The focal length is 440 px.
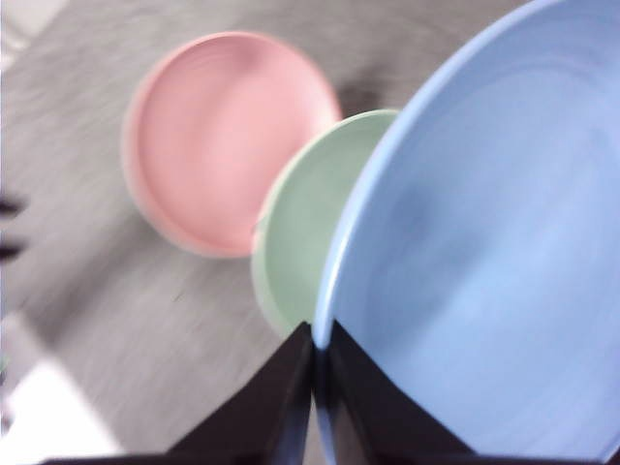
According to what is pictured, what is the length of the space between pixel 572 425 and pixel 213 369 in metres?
0.33

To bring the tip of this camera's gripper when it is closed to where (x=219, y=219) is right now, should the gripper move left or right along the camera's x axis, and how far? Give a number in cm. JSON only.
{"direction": "left", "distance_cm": 9.3}

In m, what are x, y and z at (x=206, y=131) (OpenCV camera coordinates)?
(-0.105, -0.095, 0.414)

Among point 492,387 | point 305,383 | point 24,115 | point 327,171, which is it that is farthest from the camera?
point 24,115

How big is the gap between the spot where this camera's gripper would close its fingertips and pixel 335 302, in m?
0.01

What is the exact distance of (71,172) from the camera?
568mm

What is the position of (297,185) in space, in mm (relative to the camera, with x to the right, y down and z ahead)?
(-14, -33, 312)

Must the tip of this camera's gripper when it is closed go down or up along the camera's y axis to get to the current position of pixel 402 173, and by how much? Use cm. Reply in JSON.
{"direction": "up", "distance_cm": 4.9}

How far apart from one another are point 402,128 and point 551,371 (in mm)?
145

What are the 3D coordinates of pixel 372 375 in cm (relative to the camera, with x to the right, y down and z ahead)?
(1.1, 2.9, 8.9)

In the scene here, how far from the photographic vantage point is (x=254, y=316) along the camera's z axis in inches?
17.48

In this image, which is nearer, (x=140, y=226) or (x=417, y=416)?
(x=417, y=416)

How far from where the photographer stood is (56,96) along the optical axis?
615 mm

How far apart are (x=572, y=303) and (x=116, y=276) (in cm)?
46.4

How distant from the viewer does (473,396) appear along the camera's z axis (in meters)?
0.18

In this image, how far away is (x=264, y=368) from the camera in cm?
9.3

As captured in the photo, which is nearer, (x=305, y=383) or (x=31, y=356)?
(x=305, y=383)

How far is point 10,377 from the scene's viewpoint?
1.651ft

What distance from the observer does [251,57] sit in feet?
1.30

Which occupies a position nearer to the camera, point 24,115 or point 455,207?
point 455,207

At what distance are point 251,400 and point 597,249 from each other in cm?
17.2

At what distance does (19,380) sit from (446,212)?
0.54m

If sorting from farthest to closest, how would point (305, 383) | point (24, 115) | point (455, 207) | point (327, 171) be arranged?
point (24, 115), point (327, 171), point (455, 207), point (305, 383)

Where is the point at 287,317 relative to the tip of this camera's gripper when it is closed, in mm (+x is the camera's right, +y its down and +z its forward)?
(-23, 34, 198)

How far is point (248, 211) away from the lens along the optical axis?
0.42 m

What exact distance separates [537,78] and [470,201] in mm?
48

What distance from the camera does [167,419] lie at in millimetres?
439
